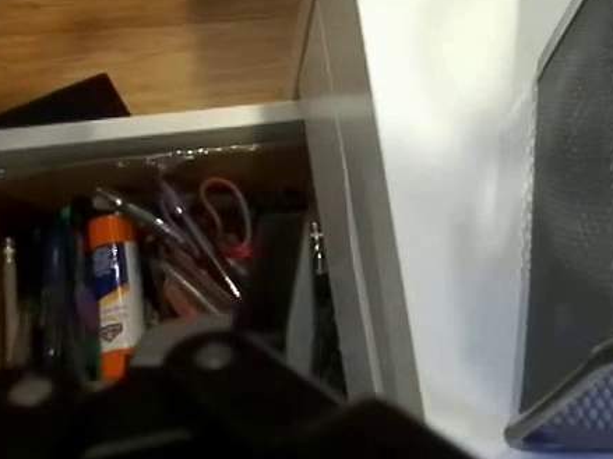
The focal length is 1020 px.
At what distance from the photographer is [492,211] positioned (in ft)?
0.961

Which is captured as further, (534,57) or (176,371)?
(534,57)

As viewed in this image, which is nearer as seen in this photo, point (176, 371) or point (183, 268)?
point (176, 371)

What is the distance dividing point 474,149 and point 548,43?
38mm

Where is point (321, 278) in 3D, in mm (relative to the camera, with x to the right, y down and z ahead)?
(10, 29, 615)

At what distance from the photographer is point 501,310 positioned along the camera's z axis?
286 millimetres

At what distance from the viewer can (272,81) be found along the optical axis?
1.104 meters

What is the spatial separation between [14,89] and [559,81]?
0.886 meters

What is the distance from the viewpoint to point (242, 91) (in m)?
1.098

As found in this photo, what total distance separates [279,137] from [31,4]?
60.6cm

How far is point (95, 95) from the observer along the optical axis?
3.094ft

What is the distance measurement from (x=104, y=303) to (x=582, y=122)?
16.05 inches

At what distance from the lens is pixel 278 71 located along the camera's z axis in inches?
43.56

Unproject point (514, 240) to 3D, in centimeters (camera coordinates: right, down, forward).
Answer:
(6.0, 0.3, 29.1)

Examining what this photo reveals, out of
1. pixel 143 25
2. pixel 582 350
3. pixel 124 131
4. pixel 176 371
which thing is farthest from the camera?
pixel 143 25

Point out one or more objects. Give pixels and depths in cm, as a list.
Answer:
- orange-capped glue tube (115, 290): 61.2 cm

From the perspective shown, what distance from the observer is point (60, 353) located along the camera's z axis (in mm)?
602

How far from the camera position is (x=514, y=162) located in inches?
11.67
